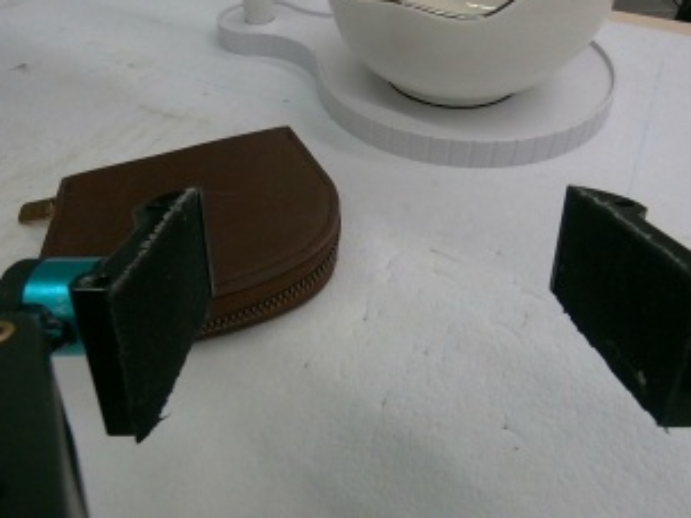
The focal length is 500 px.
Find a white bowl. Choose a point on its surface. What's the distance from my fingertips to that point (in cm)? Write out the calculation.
Where the fingertips would meet: pixel (381, 273), depth ≈ 11.2 cm
White bowl: pixel (464, 35), depth ≈ 19.6 cm
Forward = object depth − fingertip depth = 19.6 − 11.2 = 8.4 cm
Right of the fingertips ≈ 4.0 cm
Down from the fingertips ≈ -9.0 cm
Straight-line distance = √(forward² + right² + down²) = √(8.4² + 4.0² + (-9.0)²) = 12.9 cm
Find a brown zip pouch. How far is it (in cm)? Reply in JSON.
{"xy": [271, 203], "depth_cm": 18.1}
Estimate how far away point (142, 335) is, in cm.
8.1
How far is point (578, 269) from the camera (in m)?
0.106
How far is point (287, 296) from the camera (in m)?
0.169
